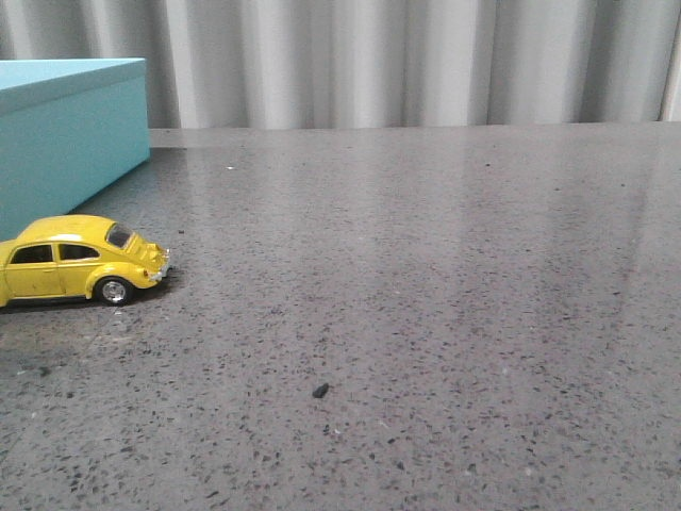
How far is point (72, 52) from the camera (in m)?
0.75
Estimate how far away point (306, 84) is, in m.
0.74
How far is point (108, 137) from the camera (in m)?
0.47
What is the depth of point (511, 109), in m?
0.77
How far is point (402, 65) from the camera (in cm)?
77.3
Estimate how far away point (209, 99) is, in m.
0.72
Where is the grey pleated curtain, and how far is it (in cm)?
(211, 63), 71.7 cm
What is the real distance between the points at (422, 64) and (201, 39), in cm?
30.8
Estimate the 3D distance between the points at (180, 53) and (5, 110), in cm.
41.5
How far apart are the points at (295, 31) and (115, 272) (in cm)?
51.9
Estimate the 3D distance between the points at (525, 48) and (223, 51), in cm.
41.9
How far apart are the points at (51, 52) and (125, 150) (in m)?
0.32
